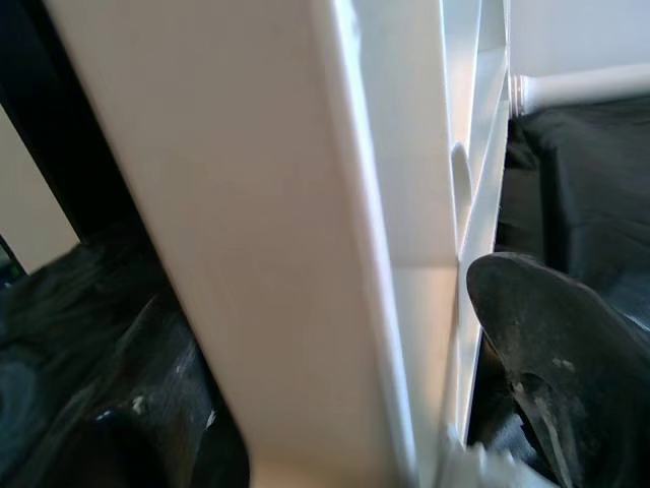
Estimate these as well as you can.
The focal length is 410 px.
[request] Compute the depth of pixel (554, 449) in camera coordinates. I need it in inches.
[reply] I'd estimate 2.7 inches.
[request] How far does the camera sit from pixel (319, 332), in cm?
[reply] I'd estimate 6.4 centimetres.
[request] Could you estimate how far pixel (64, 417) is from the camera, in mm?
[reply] It's about 57 millimetres away.
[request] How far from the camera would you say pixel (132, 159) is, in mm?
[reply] 61 millimetres or so.
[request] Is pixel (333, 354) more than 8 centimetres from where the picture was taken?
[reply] No
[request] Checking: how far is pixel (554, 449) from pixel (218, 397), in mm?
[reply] I'd say 60 millimetres.
